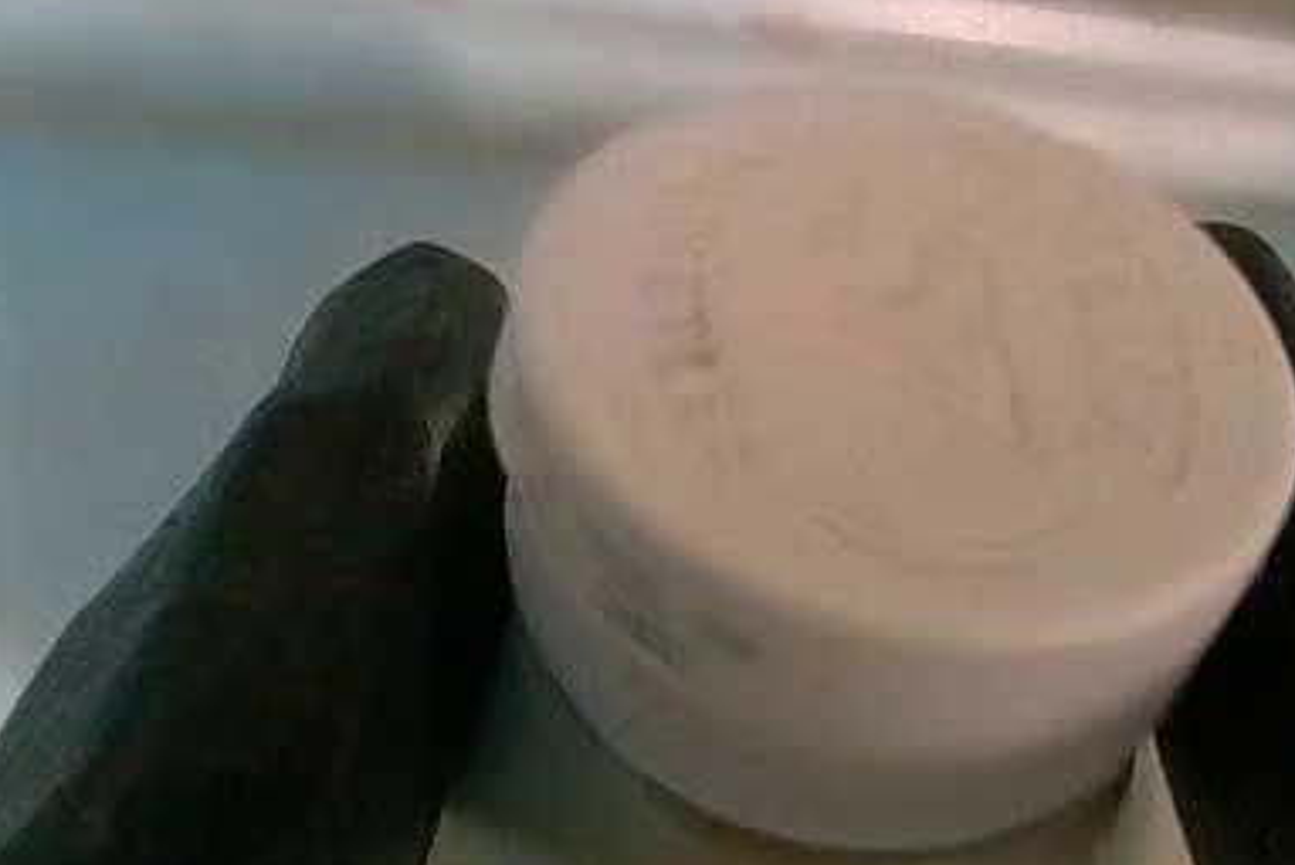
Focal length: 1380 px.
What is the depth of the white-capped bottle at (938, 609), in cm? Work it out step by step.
Actual size ≈ 3.2 cm
Endpoints: (517, 591), (1218, 621)
Apparent size = √((1218 - 517)² + (621 - 591)²) = 702 px
Depth = focal length · actual size / apparent size = 1380 · 3.2 / 702 = 6.3 cm
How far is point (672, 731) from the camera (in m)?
0.061
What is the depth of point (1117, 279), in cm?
6.9
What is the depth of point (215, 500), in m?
0.066
